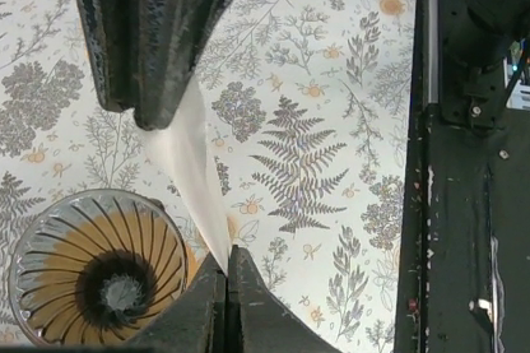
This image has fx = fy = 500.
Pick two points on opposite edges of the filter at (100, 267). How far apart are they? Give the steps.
Real size: about 11.2 cm
Edge pixels: (10, 267), (187, 267)
Size in pixels = 187 - 10 = 177 px
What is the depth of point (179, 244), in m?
0.351
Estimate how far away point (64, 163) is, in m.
0.514
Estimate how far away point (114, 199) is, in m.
0.337
